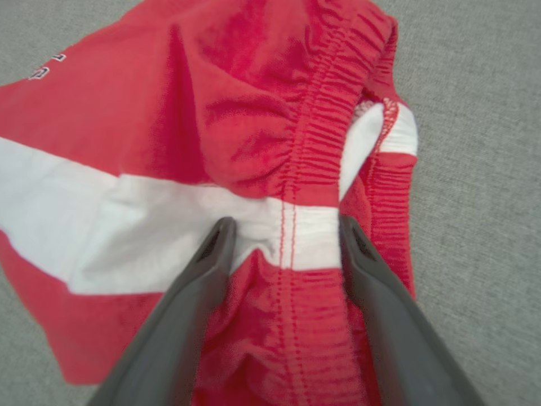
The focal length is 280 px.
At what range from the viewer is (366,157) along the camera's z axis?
106 mm

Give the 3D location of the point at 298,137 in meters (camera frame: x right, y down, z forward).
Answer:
(0.010, -0.022, 0.095)

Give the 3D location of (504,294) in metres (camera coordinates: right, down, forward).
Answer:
(0.089, 0.035, 0.103)

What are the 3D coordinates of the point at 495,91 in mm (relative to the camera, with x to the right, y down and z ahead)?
(110, -55, 131)

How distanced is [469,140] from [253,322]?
121mm

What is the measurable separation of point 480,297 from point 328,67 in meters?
0.103

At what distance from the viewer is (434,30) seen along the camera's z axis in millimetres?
149

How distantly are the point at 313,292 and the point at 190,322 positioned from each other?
3.7 centimetres

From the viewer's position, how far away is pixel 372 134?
0.103 m

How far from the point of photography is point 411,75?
139 millimetres

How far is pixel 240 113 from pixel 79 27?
18.2 centimetres

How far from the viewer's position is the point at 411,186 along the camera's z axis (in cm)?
12.0

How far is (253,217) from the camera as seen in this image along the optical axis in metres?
0.102

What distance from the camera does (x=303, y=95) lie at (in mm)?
96

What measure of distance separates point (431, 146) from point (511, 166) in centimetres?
3.4

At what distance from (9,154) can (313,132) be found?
0.434 feet

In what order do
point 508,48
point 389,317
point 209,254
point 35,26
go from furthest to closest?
point 35,26, point 508,48, point 209,254, point 389,317

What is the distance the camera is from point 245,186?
97 millimetres

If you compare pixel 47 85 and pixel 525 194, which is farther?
pixel 47 85

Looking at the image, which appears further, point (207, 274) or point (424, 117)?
point (424, 117)

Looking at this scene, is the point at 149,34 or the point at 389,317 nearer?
the point at 389,317

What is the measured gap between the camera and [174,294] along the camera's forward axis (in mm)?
73

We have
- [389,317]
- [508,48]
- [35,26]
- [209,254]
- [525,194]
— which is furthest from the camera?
[35,26]
